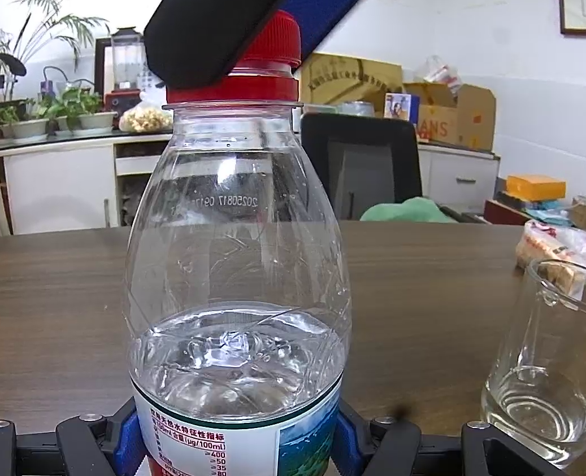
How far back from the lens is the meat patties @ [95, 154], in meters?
Can't see any meat patties.
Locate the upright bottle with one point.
[237, 312]
